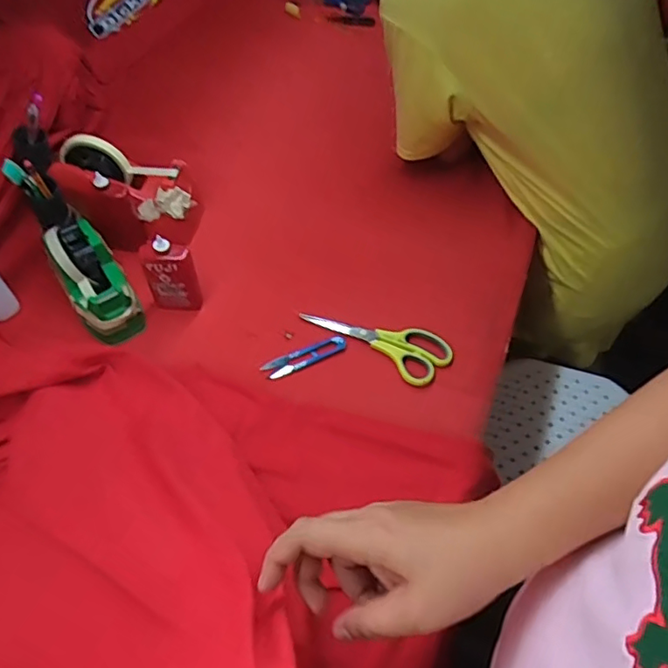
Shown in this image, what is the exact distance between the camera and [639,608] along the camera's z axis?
0.237 meters

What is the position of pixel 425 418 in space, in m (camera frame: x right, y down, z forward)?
(0.102, 0.094, 0.634)

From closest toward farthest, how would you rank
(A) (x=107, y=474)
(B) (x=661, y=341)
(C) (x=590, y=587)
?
(C) (x=590, y=587) < (A) (x=107, y=474) < (B) (x=661, y=341)

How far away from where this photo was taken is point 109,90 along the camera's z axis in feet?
2.938

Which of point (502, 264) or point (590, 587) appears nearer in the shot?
point (590, 587)

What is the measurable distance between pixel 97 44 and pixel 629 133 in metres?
0.851

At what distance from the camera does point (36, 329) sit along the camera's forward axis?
68.6 cm

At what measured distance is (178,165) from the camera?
746mm

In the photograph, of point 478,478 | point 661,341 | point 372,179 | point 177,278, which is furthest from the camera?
point 661,341

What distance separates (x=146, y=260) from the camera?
64.6cm

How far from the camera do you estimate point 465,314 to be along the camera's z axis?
0.706m

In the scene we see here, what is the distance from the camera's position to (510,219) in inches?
31.99

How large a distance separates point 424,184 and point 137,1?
0.696 meters

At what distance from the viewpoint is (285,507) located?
570 mm

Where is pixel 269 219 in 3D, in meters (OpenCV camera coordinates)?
(-0.092, -0.165, 0.816)

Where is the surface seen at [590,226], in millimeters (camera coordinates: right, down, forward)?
(352, -148, 779)

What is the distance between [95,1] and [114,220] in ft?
2.004

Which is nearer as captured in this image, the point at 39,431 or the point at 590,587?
the point at 590,587

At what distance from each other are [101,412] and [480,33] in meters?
0.596

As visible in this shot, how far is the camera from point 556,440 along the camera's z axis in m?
0.858

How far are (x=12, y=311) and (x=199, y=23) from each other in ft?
2.130

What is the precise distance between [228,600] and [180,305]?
400mm

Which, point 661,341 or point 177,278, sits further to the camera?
point 661,341
